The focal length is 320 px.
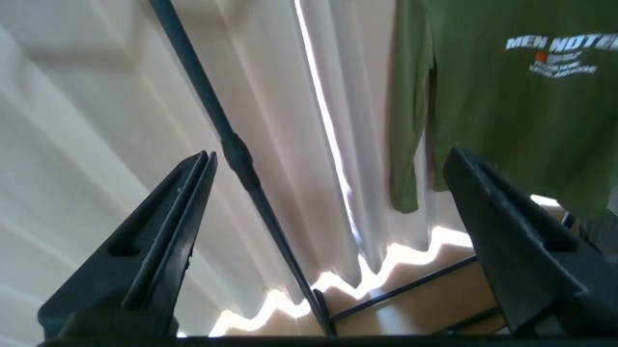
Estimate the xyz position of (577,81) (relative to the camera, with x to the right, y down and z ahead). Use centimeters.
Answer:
(40.0, -13.9, 45.7)

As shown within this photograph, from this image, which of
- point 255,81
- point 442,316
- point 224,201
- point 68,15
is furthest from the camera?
point 442,316

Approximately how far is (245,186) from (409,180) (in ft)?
1.608

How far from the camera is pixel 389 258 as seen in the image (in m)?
1.113

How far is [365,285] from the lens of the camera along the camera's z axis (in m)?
1.094

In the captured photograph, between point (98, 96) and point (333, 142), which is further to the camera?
point (333, 142)

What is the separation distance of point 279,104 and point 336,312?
2.522ft

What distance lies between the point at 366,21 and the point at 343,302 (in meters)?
0.893

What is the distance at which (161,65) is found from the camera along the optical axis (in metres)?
0.492

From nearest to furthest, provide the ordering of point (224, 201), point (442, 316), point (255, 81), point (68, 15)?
1. point (68, 15)
2. point (255, 81)
3. point (224, 201)
4. point (442, 316)

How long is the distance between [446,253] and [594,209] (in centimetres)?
57.2

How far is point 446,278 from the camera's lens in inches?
41.08

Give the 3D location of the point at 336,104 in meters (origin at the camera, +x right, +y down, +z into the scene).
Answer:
(0.058, -0.138, 0.613)

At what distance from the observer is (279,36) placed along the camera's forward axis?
515mm

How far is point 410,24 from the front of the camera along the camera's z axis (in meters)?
0.522

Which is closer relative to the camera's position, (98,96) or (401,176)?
(98,96)

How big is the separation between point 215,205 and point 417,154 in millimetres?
501

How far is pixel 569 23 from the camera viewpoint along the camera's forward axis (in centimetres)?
41.5

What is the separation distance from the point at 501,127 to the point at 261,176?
0.502 m

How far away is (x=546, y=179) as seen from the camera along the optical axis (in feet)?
1.997

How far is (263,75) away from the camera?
0.580 m

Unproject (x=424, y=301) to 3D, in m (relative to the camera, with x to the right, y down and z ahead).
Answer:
(0.382, 0.412, 1.015)

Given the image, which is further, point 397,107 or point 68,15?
point 397,107
